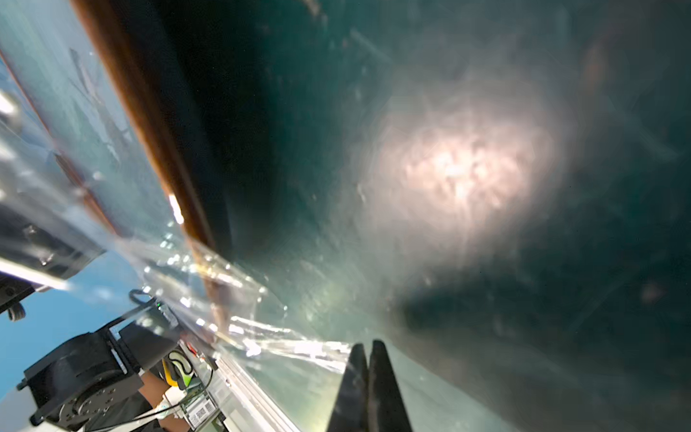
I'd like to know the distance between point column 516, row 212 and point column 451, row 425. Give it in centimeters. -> 7.7
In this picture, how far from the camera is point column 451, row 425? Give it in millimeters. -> 102
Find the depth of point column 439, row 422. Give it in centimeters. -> 10.5
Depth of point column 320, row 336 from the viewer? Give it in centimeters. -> 14.0
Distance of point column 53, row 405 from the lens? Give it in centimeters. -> 38.2
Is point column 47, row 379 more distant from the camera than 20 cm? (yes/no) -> yes
